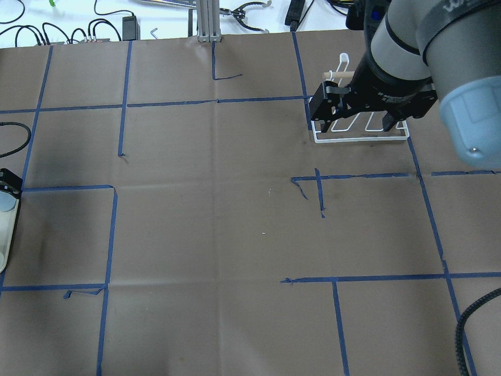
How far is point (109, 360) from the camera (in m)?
0.735
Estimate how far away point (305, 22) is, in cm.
119.0
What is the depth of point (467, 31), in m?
0.252
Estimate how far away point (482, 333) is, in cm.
72.0
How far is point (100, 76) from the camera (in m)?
1.043
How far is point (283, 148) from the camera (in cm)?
91.3
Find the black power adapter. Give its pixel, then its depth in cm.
(130, 27), 120.8 cm
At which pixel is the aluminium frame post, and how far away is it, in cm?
(208, 28), 102.7 cm
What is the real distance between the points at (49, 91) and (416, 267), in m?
1.028
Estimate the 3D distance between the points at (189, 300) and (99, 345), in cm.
20.2
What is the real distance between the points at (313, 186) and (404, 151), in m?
0.246
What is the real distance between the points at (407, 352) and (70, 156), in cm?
87.8
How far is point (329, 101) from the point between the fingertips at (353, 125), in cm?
11.7
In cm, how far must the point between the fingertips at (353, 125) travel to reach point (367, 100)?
12.6
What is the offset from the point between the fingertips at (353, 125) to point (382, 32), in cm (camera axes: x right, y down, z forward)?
-5.0, -5.7, -19.6
